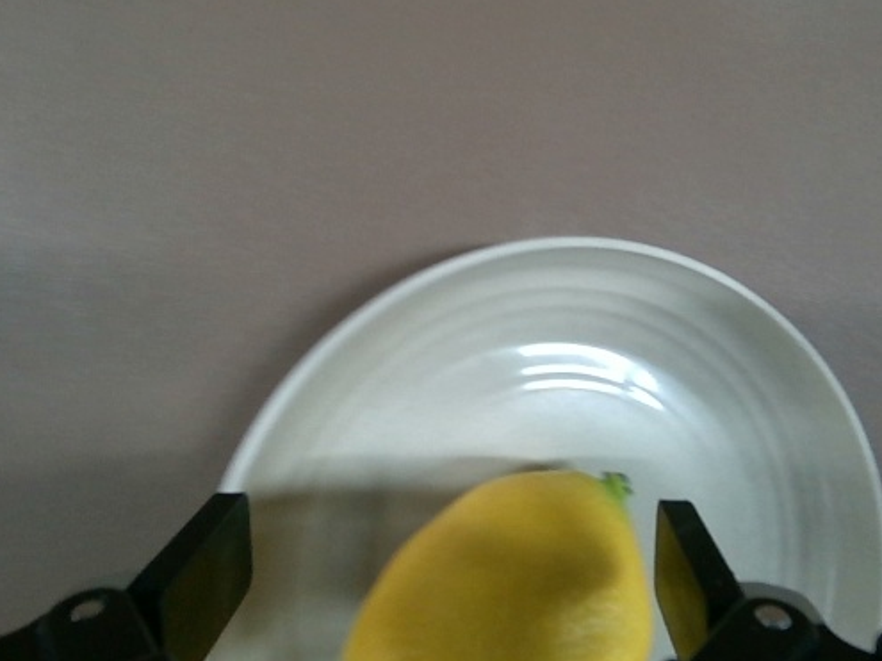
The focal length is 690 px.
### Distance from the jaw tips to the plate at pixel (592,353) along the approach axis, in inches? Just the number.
1.6

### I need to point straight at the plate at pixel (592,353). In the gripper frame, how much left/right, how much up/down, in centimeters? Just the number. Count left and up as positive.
(-3.8, 3.5)

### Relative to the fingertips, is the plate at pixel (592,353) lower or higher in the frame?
higher

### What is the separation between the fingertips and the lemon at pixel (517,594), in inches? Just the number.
1.0

